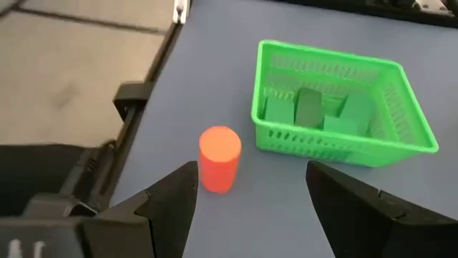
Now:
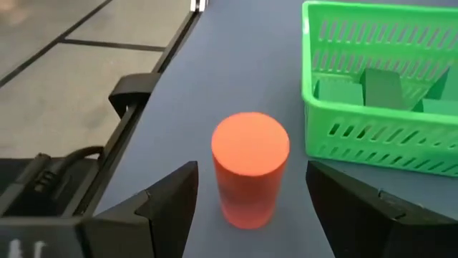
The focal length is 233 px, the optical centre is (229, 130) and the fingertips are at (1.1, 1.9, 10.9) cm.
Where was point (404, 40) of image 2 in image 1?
[325, 72]
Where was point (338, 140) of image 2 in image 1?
[273, 140]
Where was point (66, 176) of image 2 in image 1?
[102, 162]
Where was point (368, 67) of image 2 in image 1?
[303, 86]
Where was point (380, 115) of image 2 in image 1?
[298, 130]
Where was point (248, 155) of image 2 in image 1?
[219, 151]
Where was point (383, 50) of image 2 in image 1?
[312, 77]
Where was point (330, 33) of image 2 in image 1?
[278, 63]
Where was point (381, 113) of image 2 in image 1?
[299, 129]
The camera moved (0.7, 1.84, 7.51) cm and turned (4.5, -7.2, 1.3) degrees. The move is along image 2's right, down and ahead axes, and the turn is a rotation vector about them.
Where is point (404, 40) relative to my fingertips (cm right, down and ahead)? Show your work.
Same point in image 1: (325, 72)
Lens distortion: small
With the camera's turn undone = (325, 72) rotated by (-4.5, 7.2, -1.3) degrees = (358, 86)
Parallax in x = 358 - 404 = -46 px
Pixels from centre = 358 - 229 = 129 px
Depth = (focal length * move right - pixels from centre * move ahead) / parallax = (233 * 0.7 - 129 * 7.51) / (-46) = (163.1 - 968.79) / (-46) = -805.69 / (-46) = 17.5 cm
Right of the camera ~ 13.4 cm
Down from the camera ~ -6.9 cm
From the fingertips = (right, down, depth) - fingertips = (13.4, -6.9, 17.5) - (1.1, 1.9, 10.9) = (12.3, -8.8, 6.6) cm
Between the fingers? no
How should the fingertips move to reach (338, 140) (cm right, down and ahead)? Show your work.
Same point in image 1: (273, 140)
Lens distortion: small
With the camera's turn undone = (273, 140) rotated by (-4.5, 7.2, -1.3) degrees = (305, 158)
Parallax in x = 305 - 338 = -33 px
Pixels from centre = 305 - 229 = 76 px
Depth = (focal length * move right - pixels from centre * move ahead) / parallax = (233 * 0.7 - 76 * 7.51) / (-33) = (163.1 - 570.76) / (-33) = -407.66 / (-33) = 12.4 cm
Right of the camera = (x - centre x) * depth / focal length = (338 - 229) * 12.4 / 233 = 5.8 cm
Down from the camera = (y - centre y) * depth / focal length = (140 - 130) * 12.4 / 233 = 0.5 cm
From the fingertips = (right, down, depth) - fingertips = (5.8, 0.5, 12.4) - (1.1, 1.9, 10.9) = (4.7, -1.4, 1.5) cm
Between the fingers? no
